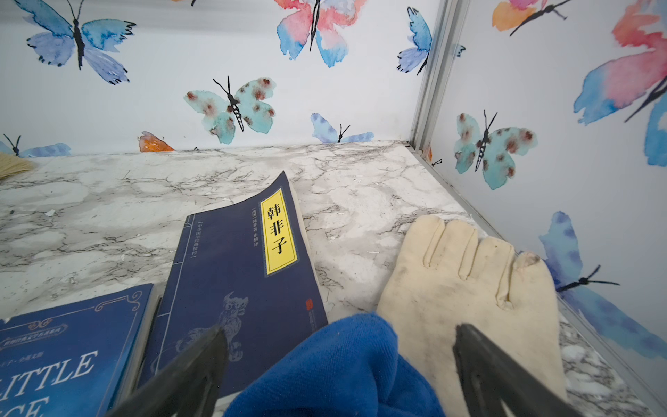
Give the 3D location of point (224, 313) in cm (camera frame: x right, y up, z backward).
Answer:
(-8.8, -8.0, -18.6)

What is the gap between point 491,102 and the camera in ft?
1.17

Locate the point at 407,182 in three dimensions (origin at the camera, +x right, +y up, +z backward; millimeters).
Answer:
(114, 35, -367)

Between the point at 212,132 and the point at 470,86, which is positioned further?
the point at 212,132

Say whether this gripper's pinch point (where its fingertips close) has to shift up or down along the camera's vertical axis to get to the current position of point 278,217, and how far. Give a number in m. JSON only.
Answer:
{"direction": "up", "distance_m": 0.040}

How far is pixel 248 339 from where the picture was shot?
17.1cm

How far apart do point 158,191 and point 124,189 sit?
0.05m

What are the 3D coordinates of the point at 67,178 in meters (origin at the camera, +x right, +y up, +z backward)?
(-0.377, 0.037, -0.328)

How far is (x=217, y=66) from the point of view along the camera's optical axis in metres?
0.39

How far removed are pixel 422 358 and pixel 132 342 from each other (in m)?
0.20

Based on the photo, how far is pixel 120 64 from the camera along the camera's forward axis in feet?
1.18

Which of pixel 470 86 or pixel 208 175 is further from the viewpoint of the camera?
pixel 470 86

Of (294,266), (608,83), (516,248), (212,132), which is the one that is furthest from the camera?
(212,132)

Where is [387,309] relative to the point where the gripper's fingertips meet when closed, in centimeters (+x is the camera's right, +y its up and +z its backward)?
(4.3, -2.7, -9.5)

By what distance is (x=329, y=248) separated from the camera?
10.16 inches

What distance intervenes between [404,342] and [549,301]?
13.8 centimetres

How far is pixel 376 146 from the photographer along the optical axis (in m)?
0.46

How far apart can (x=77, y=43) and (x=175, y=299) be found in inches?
15.86

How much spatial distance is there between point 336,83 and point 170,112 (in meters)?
0.30

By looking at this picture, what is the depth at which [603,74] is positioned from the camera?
0.758ft

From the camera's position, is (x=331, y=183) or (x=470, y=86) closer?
(x=331, y=183)

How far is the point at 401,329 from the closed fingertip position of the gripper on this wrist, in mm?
105

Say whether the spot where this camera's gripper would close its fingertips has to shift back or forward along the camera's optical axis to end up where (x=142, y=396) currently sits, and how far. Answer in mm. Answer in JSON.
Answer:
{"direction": "back", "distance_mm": 33}

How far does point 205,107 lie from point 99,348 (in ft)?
1.21

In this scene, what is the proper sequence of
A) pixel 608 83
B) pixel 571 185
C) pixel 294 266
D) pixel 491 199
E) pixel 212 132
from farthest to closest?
pixel 212 132, pixel 491 199, pixel 571 185, pixel 608 83, pixel 294 266

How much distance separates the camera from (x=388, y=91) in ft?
1.53

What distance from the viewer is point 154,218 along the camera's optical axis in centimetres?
27.9
